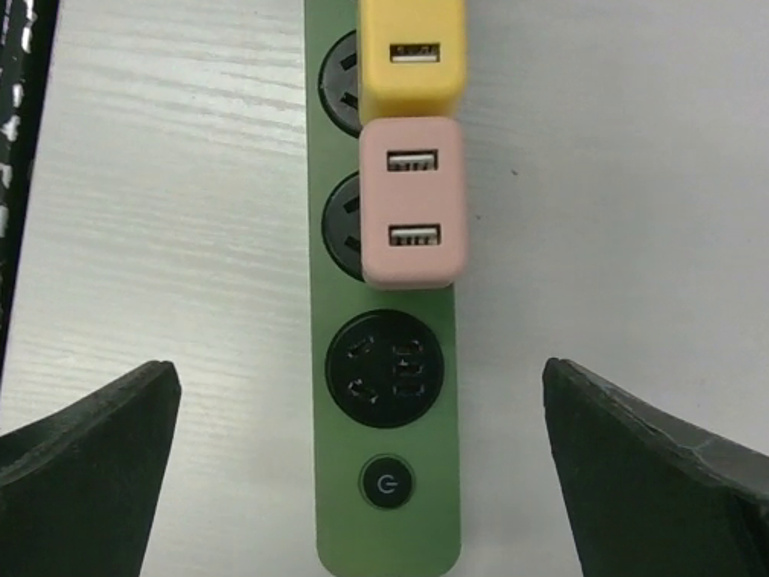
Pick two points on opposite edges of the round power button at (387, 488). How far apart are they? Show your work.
True size ≈ 1.5 cm
Opposite edges: (387, 457), (387, 507)
Size in pixels = 507 − 457 = 50 px
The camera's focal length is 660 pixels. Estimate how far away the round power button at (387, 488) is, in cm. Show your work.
Distance = focal length × true size ÷ size in pixels = 660 × 1.5 ÷ 50 = 19.8 cm
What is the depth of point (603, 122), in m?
0.234
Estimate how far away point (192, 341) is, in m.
0.235
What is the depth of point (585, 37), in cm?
23.4
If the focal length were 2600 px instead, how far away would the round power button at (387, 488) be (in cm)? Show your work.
Distance = focal length × true size ÷ size in pixels = 2600 × 1.5 ÷ 50 = 78.0 cm
